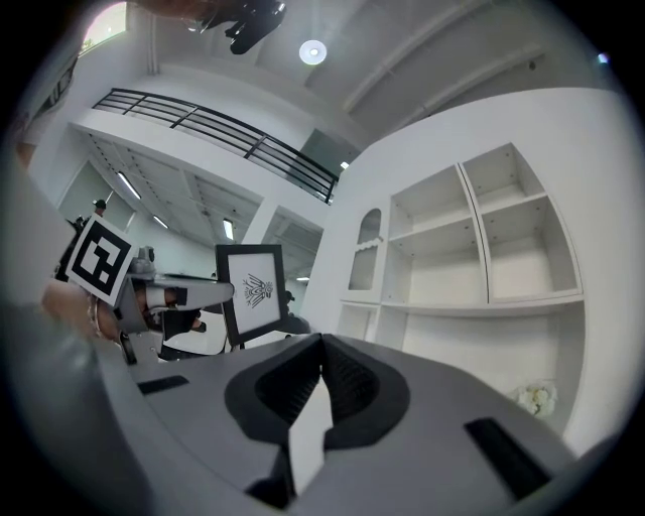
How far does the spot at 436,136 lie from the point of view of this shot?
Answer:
0.94 meters
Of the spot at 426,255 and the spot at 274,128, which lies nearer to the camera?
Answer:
The spot at 426,255
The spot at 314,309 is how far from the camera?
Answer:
1.55 meters
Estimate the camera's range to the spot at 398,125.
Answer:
3.03 meters
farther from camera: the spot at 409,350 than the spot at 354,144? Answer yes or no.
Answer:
No
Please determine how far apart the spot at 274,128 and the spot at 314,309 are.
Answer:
3.74 meters
